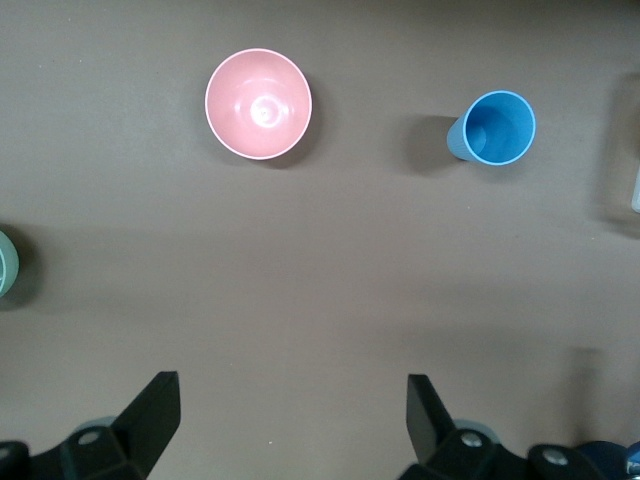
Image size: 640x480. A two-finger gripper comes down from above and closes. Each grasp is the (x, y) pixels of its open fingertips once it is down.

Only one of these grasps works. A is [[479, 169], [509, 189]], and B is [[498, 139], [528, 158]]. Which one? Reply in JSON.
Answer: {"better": "B", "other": "finger_hits_object"}

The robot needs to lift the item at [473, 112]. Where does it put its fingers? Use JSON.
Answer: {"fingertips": [[478, 95], [499, 167]]}

